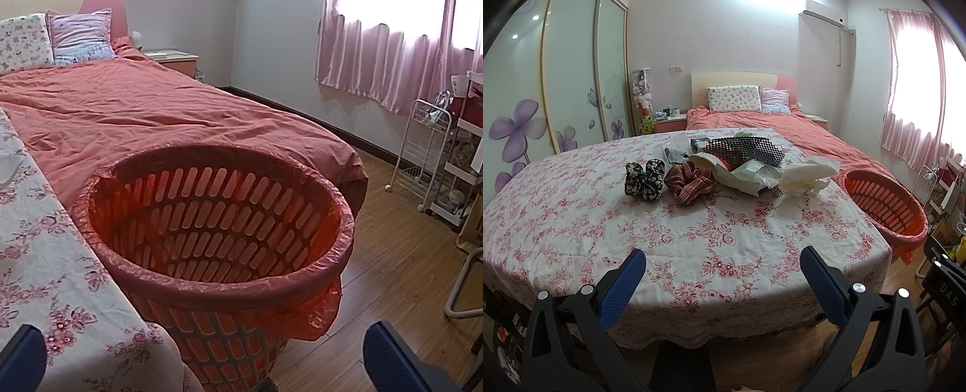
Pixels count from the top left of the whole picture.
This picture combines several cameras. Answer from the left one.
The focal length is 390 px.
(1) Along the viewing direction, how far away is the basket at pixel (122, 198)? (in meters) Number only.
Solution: 0.432
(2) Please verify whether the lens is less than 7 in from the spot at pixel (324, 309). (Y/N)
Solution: N
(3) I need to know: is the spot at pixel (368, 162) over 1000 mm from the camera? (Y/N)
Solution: Y
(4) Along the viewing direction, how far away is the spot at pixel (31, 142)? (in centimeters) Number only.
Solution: 107.4
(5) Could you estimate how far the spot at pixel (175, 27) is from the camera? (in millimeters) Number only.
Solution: 2888
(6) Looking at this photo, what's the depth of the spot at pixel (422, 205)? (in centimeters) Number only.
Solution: 196.2
